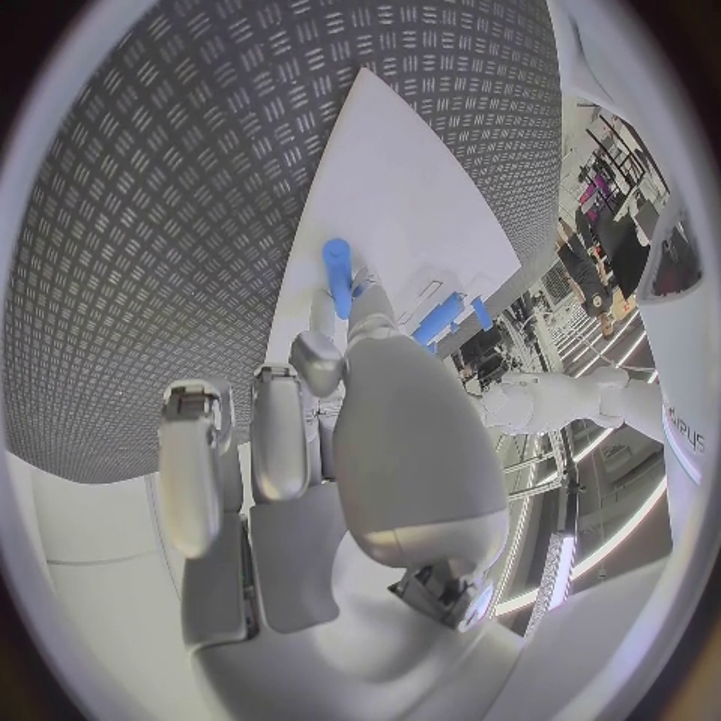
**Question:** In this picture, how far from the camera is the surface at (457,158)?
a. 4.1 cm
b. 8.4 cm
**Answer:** b

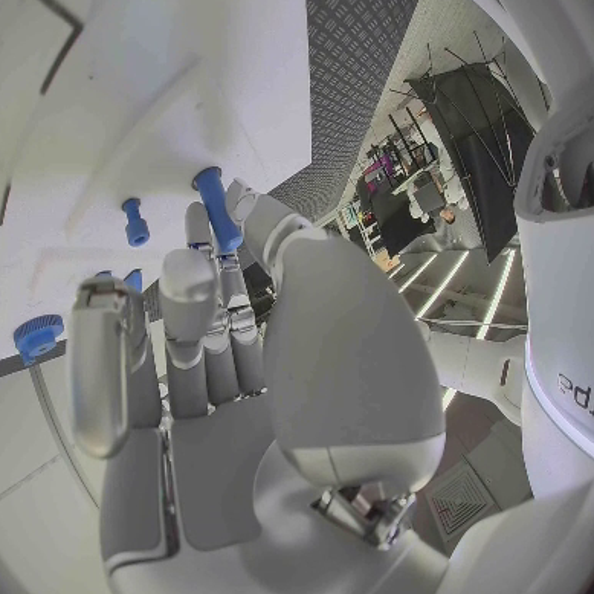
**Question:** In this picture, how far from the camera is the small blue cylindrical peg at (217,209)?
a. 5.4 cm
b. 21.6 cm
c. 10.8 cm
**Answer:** c

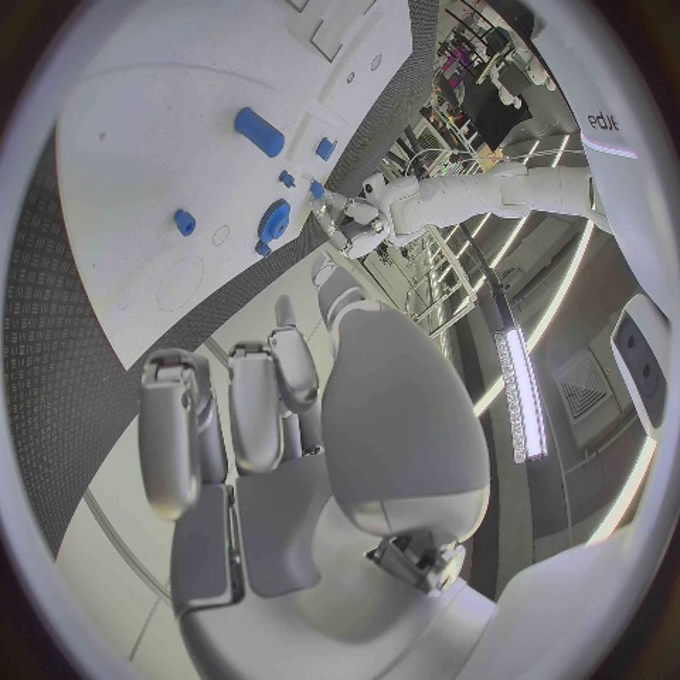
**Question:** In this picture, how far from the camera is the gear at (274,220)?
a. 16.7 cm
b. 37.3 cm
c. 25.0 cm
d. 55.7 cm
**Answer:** c

